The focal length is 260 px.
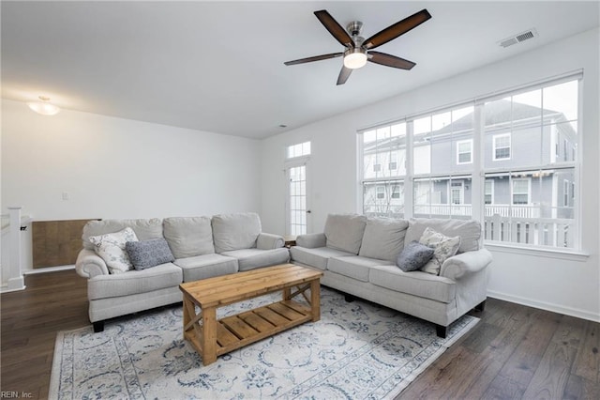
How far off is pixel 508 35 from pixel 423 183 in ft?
6.25

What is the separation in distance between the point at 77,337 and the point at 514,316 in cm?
406

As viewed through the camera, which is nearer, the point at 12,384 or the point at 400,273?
the point at 12,384

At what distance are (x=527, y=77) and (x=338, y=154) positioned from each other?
2.75 metres

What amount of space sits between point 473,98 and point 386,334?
9.77 ft

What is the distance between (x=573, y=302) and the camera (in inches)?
103

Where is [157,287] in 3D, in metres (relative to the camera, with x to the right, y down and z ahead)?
(-1.42, 0.88, 2.64)

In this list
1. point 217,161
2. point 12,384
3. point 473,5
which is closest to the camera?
point 12,384

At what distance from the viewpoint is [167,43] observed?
8.56 feet

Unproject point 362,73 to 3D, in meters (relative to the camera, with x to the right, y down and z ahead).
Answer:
(0.77, -1.56, 3.26)

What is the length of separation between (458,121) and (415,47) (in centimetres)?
131

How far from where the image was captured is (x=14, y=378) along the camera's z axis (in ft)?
5.65

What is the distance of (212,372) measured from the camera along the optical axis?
1793 mm

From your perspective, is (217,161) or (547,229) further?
(217,161)

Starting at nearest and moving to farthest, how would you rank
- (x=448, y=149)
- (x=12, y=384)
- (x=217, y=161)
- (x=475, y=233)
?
1. (x=12, y=384)
2. (x=475, y=233)
3. (x=448, y=149)
4. (x=217, y=161)

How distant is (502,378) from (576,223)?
1.95 metres

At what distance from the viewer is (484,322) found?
2520mm

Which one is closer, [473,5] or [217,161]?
[473,5]

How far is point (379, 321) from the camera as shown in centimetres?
253

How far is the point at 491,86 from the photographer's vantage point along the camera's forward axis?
3.13 m

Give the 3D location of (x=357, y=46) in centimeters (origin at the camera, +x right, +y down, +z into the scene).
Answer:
(48, -127, 218)

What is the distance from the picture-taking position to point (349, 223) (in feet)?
12.3

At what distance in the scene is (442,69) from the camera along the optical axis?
3.22 metres
